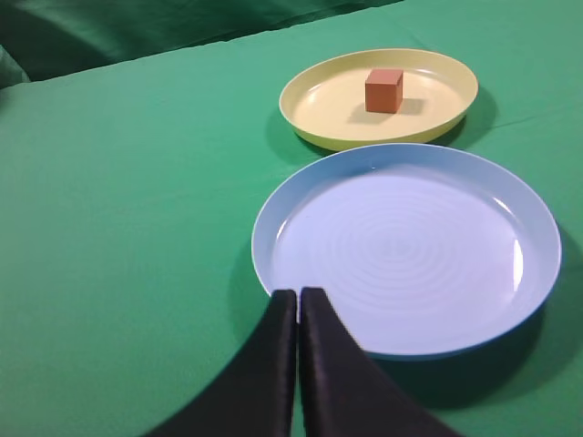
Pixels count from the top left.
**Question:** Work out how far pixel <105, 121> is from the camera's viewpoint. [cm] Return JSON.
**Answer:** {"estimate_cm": 54.9}

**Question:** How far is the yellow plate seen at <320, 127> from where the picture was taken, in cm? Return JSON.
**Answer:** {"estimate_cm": 46.0}

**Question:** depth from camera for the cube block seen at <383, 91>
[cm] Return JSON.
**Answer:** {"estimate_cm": 45.0}

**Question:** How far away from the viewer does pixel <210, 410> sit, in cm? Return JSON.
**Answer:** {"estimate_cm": 6.6}

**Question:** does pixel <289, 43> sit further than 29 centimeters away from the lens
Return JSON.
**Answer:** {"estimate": true}

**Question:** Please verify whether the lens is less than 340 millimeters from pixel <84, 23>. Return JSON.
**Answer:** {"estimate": false}

